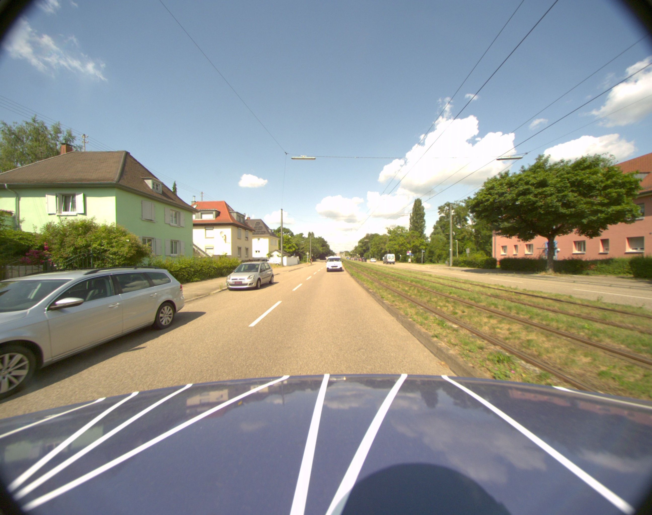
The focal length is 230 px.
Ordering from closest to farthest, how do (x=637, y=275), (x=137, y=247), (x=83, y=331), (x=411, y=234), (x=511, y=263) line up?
(x=83, y=331)
(x=137, y=247)
(x=637, y=275)
(x=511, y=263)
(x=411, y=234)

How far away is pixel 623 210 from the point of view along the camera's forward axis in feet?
49.1

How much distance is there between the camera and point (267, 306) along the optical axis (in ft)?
26.9

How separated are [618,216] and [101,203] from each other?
1407 inches

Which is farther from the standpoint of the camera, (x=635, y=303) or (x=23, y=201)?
(x=23, y=201)

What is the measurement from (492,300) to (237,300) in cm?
979

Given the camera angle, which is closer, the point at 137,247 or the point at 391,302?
the point at 391,302

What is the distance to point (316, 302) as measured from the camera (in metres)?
8.78

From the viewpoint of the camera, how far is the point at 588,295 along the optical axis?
995 centimetres

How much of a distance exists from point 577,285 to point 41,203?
120 ft

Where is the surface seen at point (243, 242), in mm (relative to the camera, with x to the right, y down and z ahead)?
(-14330, -3006, 39264)

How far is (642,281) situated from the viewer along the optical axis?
14313 mm

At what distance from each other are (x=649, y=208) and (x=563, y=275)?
31.3 ft

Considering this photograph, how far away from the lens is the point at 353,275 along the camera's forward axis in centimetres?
1837

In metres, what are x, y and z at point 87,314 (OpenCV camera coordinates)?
(-3.85, 0.87, 3.68)

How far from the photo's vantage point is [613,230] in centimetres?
2151

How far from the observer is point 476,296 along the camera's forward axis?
27.6 ft

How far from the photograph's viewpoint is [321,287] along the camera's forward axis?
13.0 metres

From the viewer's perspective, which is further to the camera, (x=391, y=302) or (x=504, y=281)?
(x=504, y=281)

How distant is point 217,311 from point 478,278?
18.9 m

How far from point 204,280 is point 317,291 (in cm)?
989

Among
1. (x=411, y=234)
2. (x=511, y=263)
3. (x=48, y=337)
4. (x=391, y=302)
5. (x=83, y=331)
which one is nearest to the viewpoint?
(x=48, y=337)

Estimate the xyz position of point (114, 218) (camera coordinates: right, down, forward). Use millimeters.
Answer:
(-15095, -2941, 16264)
